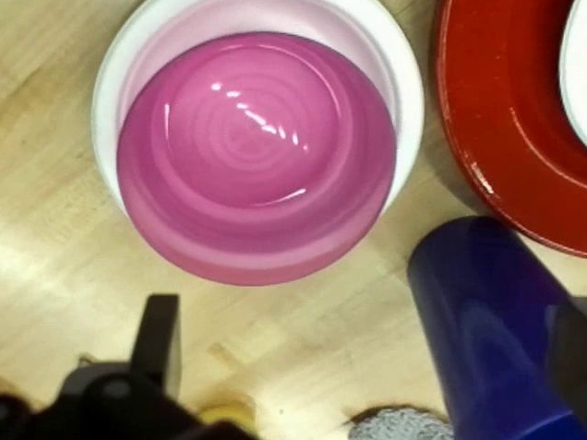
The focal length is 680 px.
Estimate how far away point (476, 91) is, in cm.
30.7
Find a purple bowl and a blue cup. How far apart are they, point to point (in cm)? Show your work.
Purple bowl: at (256, 137), depth ≈ 32.8 cm
Blue cup: at (489, 294), depth ≈ 30.8 cm
Gap in the image plane ≈ 12.9 cm
Depth gap = 32.8 − 30.8 = 2.0 cm
Distance = √(gap in the image plane² + depth gap²) = √(12.9² + 2.0²) = 13.1 cm
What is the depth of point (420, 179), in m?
0.353
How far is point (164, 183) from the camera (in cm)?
33.3
